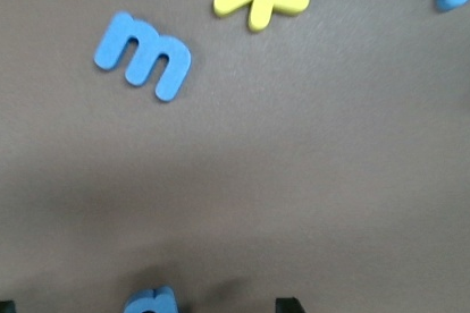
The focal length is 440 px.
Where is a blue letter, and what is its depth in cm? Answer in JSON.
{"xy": [126, 30], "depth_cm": 17.4}
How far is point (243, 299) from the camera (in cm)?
18.7
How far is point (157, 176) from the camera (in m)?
0.18
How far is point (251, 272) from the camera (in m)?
0.19
